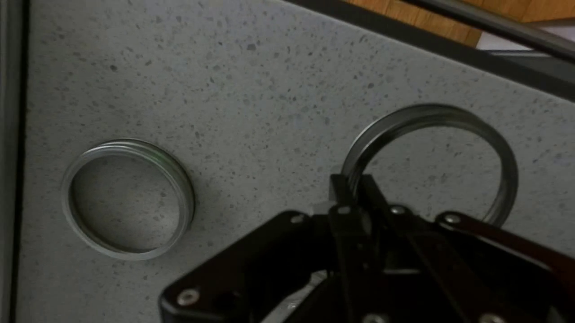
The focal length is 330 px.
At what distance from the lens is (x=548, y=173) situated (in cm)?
23.0

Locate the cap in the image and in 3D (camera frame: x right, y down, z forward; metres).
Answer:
(433, 114), at (0.070, -0.024, 0.162)

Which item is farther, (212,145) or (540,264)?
(212,145)

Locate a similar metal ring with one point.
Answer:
[128, 256]

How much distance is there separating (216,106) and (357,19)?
0.112 m

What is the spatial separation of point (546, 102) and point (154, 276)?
305 mm

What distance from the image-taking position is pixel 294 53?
204mm

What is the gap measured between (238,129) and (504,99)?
0.174m

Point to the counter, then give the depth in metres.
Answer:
[251,90], 0.211 metres

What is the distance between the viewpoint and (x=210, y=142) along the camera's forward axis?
0.223 metres

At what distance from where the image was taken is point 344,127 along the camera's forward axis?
0.719ft

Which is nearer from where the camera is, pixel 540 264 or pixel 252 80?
pixel 540 264

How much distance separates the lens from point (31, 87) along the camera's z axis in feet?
0.694

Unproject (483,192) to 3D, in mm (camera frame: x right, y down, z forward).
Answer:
(137, 21, 235)

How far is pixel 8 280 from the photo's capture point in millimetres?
254

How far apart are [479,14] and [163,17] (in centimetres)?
24.0

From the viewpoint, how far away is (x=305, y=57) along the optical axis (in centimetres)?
20.4

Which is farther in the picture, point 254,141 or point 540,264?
point 254,141

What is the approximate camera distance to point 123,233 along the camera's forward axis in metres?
0.248

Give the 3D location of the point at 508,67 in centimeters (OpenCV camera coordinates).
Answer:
(15.0, -6.5, 22.7)
